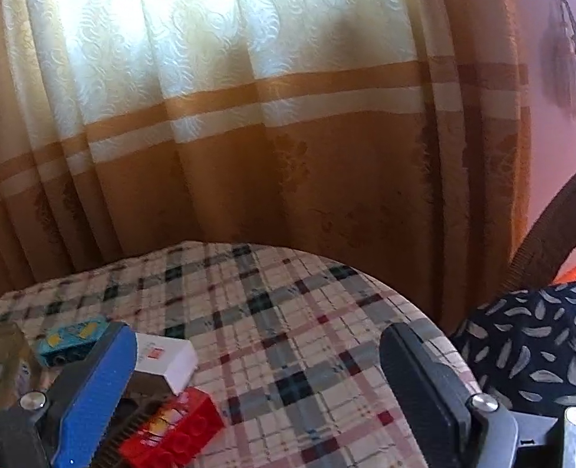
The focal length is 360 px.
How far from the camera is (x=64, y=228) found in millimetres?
600

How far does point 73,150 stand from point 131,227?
0.172 metres

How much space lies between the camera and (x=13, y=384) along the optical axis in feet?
0.665

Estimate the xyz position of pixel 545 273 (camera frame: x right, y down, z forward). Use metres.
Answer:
(0.330, 0.051, 0.375)

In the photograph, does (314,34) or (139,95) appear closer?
(314,34)

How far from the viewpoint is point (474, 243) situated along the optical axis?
1.444ft

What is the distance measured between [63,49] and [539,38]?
80.1 centimetres

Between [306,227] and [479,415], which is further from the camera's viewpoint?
[306,227]

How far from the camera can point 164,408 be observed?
187 millimetres

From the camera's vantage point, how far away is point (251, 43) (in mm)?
419

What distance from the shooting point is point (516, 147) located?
14.23 inches

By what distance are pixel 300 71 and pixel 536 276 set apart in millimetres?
404

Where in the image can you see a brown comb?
(111, 451)

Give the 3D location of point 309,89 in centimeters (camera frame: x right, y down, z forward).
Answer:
(3.2, -19.3, 45.8)

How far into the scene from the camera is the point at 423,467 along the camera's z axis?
0.145m

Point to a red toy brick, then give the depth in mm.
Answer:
[173,433], 172 mm

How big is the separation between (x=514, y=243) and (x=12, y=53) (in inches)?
34.51

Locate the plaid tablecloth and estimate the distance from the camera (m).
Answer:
(312,324), 0.275 m

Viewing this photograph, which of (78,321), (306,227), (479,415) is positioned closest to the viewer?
(479,415)

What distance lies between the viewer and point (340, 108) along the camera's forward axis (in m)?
0.489
